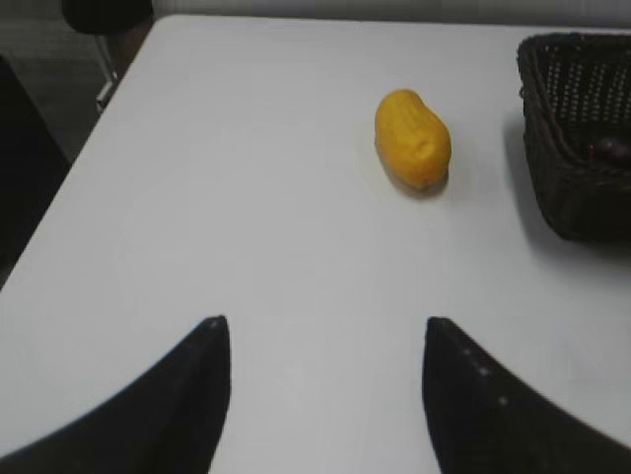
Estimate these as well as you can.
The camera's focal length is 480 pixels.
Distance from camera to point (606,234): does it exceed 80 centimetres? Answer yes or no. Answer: No
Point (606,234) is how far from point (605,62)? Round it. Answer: 18 centimetres
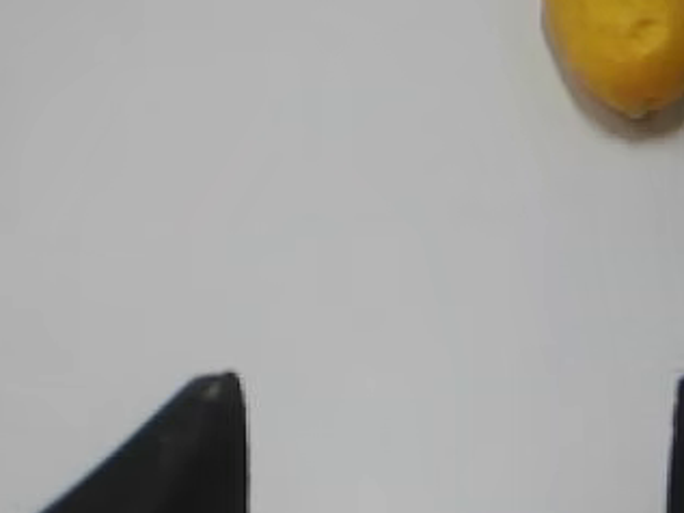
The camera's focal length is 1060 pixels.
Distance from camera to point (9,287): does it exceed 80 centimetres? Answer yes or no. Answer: No
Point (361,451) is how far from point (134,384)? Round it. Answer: 9 centimetres
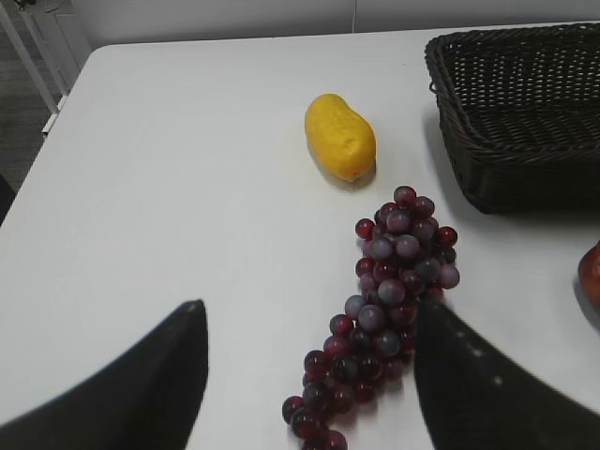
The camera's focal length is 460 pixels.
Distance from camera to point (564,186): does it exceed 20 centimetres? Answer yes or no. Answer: Yes
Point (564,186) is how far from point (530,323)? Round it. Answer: 12 centimetres
